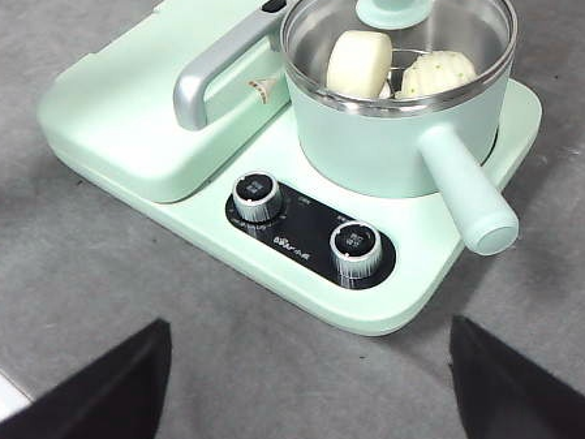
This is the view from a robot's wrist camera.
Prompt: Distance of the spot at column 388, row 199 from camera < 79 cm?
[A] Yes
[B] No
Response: A

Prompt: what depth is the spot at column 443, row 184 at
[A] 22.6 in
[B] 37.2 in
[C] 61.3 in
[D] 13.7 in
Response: D

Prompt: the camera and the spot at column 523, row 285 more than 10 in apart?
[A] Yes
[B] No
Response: A

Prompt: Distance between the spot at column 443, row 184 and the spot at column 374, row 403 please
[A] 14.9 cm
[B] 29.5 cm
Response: A

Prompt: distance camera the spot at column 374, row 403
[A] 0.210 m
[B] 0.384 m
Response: B

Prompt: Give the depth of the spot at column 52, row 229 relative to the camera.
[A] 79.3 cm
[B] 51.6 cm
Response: B

